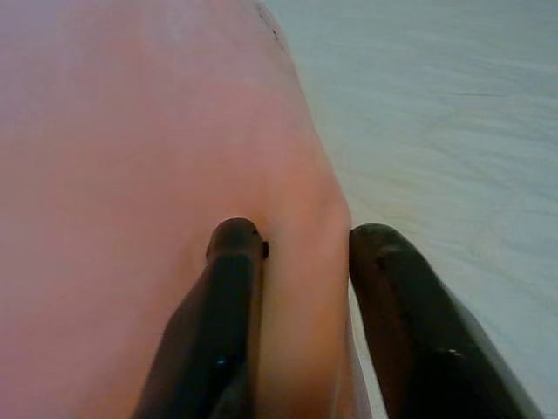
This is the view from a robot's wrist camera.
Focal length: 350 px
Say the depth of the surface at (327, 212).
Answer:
Close to 10.2 centimetres.
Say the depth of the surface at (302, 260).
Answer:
Close to 9.2 centimetres.
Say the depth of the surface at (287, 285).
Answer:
Close to 8.9 centimetres.
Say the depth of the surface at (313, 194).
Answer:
Close to 10.8 centimetres.
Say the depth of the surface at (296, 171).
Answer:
Close to 11.4 centimetres.
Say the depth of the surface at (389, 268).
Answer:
Close to 7.4 centimetres.
